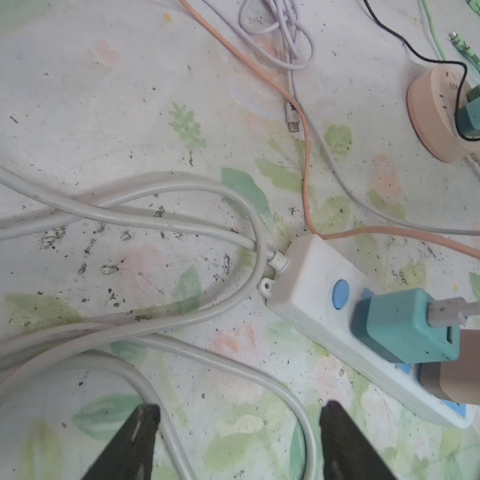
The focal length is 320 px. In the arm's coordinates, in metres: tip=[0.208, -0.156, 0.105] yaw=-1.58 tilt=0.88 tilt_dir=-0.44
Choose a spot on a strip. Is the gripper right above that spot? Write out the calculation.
Strip: pixel (309, 270)
Where the gripper would land: (157, 391)
Gap right in the image: about 0.083 m
Gap up in the image: about 0.064 m
Image right, in the arm's axes = (cos(yaw), sin(yaw)) = (cos(-1.58), sin(-1.58)) = (-0.009, -1.000)
Image up, in the arm's axes = (-sin(yaw), cos(yaw)) = (1.000, -0.009)
Move = gap right * image right + gap up * image up = 0.083 * (-0.009, -1.000) + 0.064 * (1.000, -0.009) = (0.063, -0.084) m
New position = tip + move = (0.208, -0.156) + (0.063, -0.084) = (0.271, -0.240) m
Length of the move = sqrt(0.063^2 + (-0.084)^2) = 0.105 m
Lined up (within 0.02 m)? 0.105 >= 0.02, so no
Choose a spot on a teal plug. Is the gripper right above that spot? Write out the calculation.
Teal plug: pixel (403, 325)
Where the gripper would land: (157, 391)
Gap right in the image: about 0.117 m
Gap up in the image: about 0.031 m
Image right, in the arm's axes = (cos(yaw), sin(yaw)) = (cos(-1.58), sin(-1.58)) = (-0.009, -1.000)
Image up, in the arm's axes = (-sin(yaw), cos(yaw)) = (1.000, -0.009)
Move = gap right * image right + gap up * image up = 0.117 * (-0.009, -1.000) + 0.031 * (1.000, -0.009) = (0.030, -0.117) m
New position = tip + move = (0.208, -0.156) + (0.030, -0.117) = (0.238, -0.273) m
Length of the move = sqrt(0.030^2 + (-0.117)^2) = 0.121 m
Lined up (within 0.02 m)? 0.121 >= 0.02, so no
